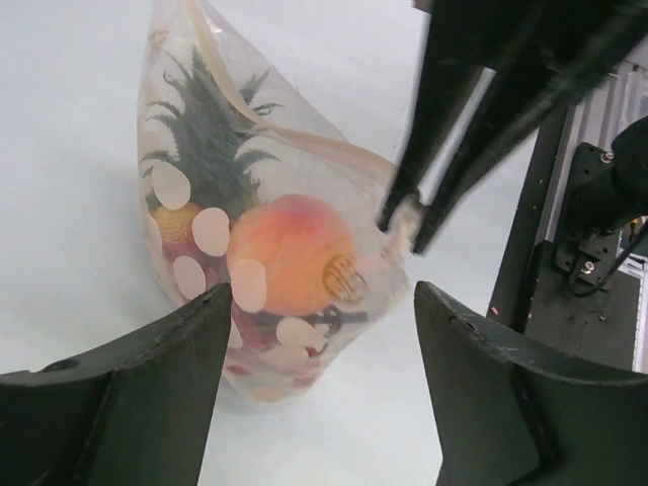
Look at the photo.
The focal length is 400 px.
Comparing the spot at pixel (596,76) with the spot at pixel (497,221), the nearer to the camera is the spot at pixel (596,76).
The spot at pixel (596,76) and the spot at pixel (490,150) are 3.2 cm apart.
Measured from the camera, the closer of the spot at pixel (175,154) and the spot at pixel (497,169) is the spot at pixel (175,154).
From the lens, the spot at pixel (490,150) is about 12.2 cm away.
